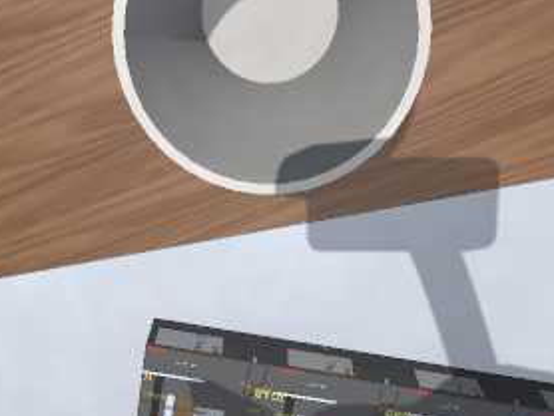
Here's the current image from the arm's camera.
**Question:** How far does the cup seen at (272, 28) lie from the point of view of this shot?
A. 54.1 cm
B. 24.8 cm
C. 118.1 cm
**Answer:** B

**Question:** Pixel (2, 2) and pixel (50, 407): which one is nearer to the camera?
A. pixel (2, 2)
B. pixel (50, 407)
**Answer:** A

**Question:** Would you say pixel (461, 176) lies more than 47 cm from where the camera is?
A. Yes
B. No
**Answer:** B

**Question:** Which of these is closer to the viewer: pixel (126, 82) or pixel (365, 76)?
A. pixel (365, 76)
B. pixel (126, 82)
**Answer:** B

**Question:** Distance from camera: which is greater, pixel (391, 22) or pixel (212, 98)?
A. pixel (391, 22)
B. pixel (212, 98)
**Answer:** B

